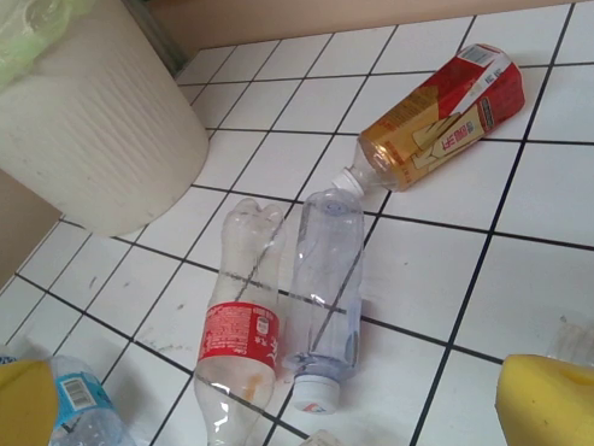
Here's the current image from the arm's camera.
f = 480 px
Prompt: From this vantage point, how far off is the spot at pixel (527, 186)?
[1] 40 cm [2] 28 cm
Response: [1] 40 cm

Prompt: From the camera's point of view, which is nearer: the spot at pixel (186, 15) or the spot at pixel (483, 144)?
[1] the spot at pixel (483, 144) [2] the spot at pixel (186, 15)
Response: [1] the spot at pixel (483, 144)

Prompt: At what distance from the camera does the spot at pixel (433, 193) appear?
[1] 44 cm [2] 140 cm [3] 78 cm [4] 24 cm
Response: [1] 44 cm

